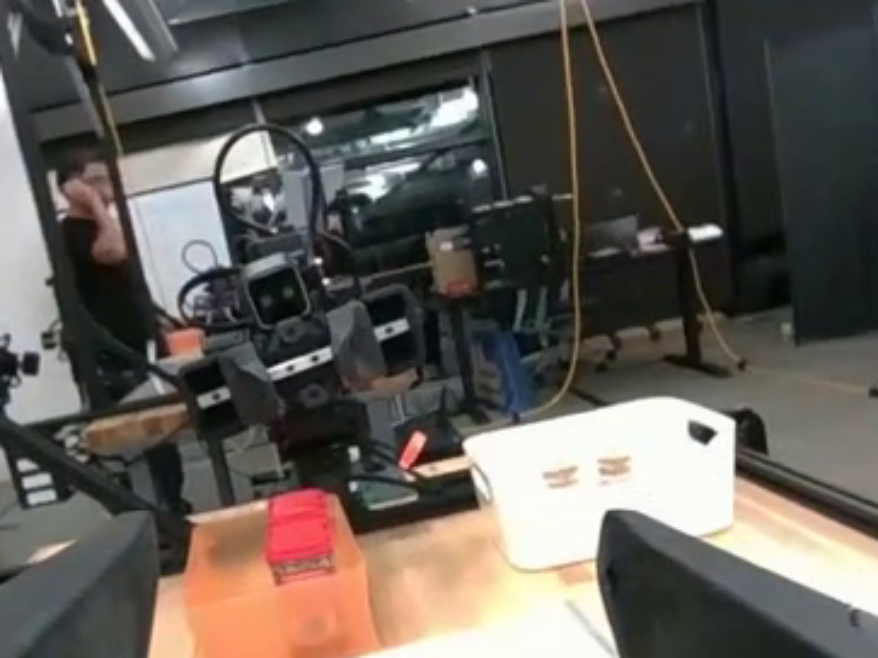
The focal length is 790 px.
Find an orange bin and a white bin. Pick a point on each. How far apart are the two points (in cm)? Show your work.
Orange bin: pixel (269, 630), depth ≈ 52.3 cm
White bin: pixel (555, 472), depth ≈ 63.1 cm
Gap across the image ≈ 24.0 cm
Depth gap = 63.1 - 52.3 = 10.8 cm
Distance = √(gap across the image² + depth gap²) = √(24.0² + 10.8²) = 26.3 cm
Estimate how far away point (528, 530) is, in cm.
60.5
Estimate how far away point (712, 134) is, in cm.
429.7
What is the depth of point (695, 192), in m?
4.333
